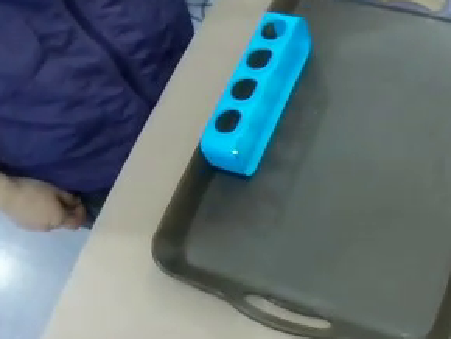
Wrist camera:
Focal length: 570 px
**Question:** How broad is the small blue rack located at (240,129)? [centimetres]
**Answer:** approximately 6.3 centimetres

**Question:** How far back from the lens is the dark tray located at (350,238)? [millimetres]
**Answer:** approximately 515 millimetres

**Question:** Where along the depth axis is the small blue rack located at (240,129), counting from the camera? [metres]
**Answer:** approximately 0.517 metres

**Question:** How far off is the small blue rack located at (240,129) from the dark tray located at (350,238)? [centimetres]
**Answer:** approximately 14.3 centimetres

